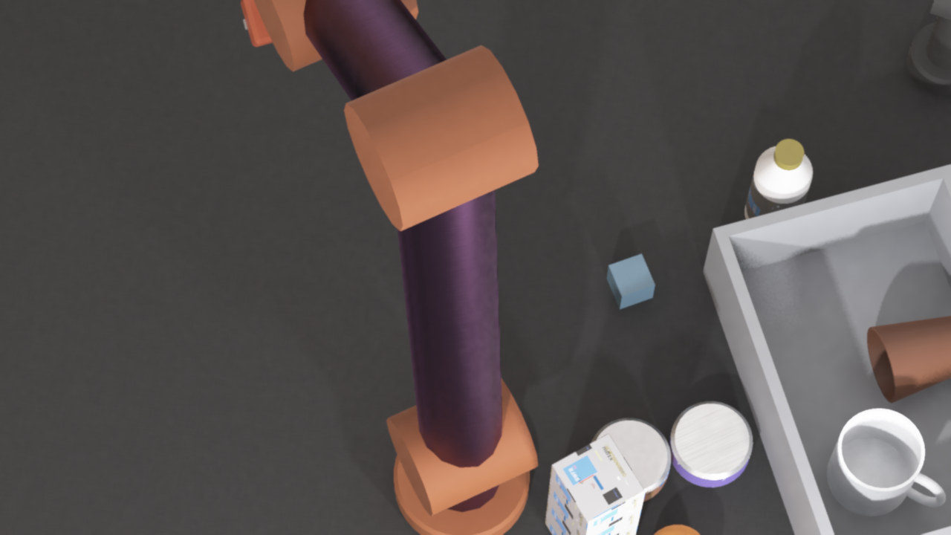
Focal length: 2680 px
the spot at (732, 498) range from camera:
278 cm
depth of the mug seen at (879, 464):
278 cm
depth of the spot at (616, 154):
292 cm
